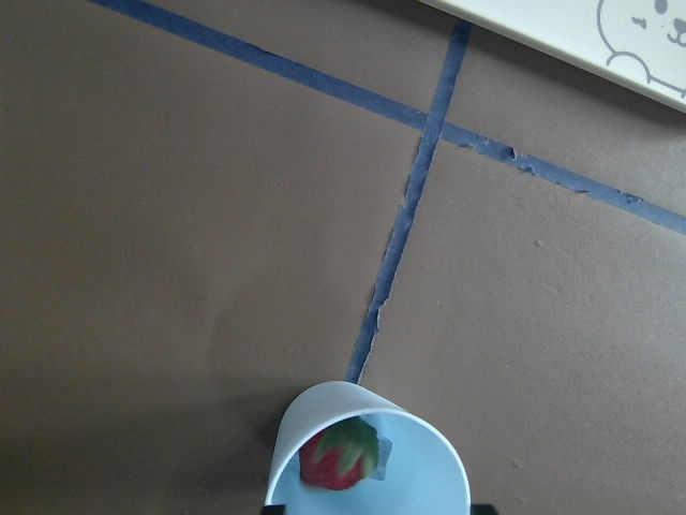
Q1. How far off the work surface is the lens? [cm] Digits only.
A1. 25.8

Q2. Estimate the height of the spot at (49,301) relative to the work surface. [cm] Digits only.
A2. 0.0

